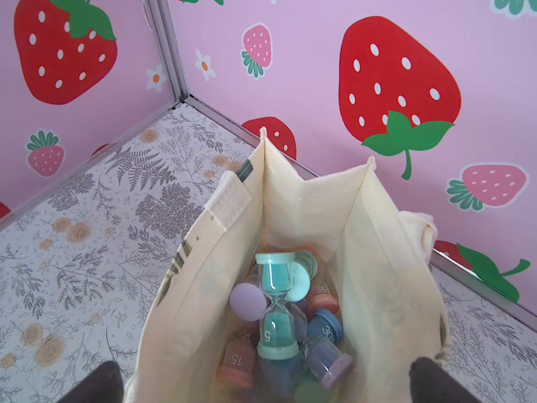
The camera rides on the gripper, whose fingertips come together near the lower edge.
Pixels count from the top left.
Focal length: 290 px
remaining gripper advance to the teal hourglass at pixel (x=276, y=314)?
17.5 cm
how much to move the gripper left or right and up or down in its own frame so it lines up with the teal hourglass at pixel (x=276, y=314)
1.2 cm right, 14.5 cm down
